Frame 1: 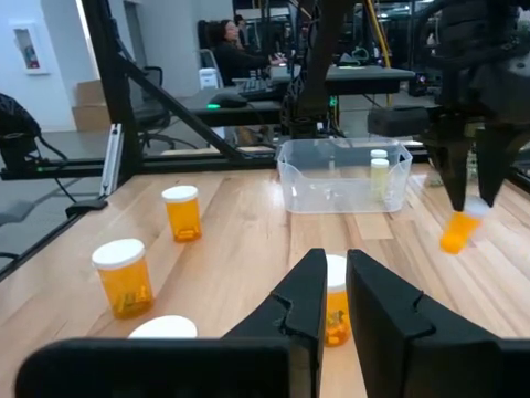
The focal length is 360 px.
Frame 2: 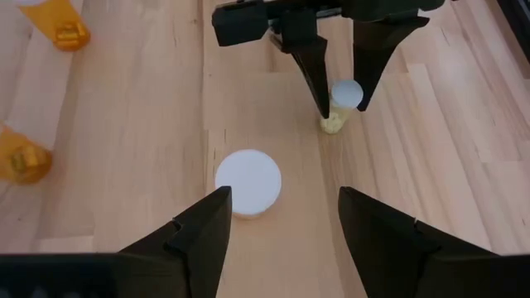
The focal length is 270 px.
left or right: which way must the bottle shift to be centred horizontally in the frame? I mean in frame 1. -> Left.
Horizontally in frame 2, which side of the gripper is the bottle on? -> Right.
